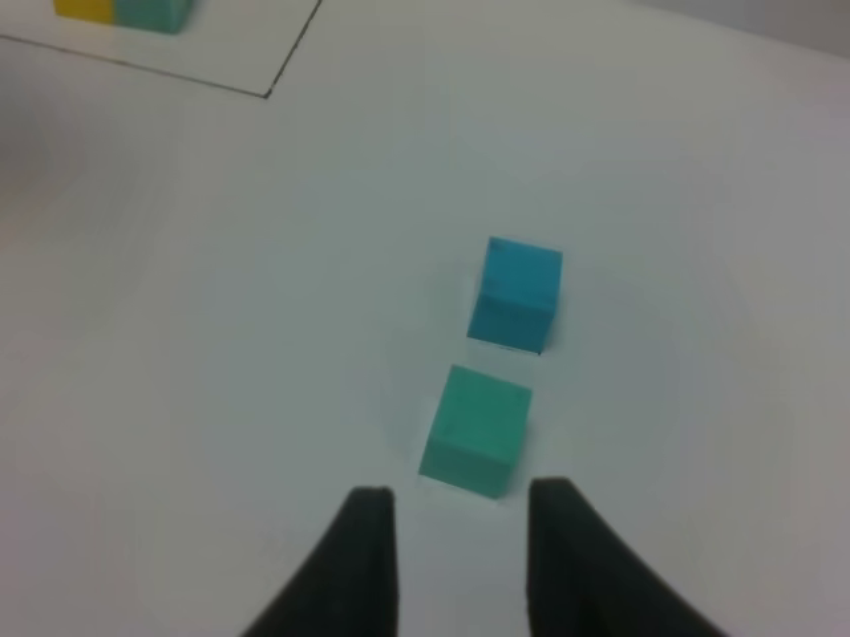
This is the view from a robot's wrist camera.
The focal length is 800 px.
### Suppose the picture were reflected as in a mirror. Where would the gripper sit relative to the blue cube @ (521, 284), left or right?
right

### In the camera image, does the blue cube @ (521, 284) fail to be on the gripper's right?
no

